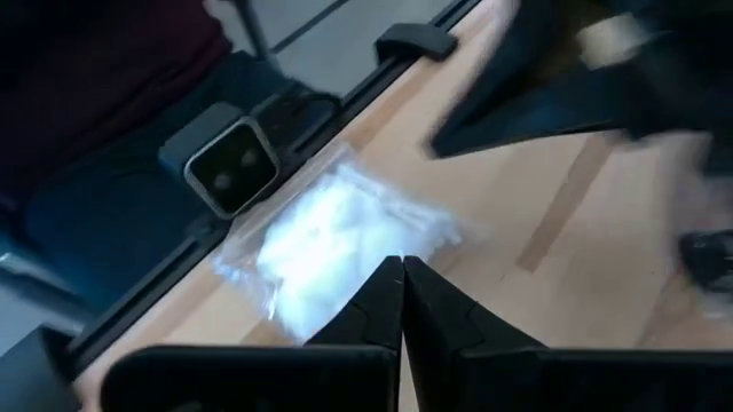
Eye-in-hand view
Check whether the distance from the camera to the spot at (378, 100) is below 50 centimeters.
Yes
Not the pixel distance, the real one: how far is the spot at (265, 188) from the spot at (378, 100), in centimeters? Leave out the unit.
9.9
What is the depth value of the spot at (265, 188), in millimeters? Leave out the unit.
211
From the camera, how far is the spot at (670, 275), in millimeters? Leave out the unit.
153
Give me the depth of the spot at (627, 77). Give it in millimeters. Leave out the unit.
102
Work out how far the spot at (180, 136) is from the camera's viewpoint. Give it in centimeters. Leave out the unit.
17.9
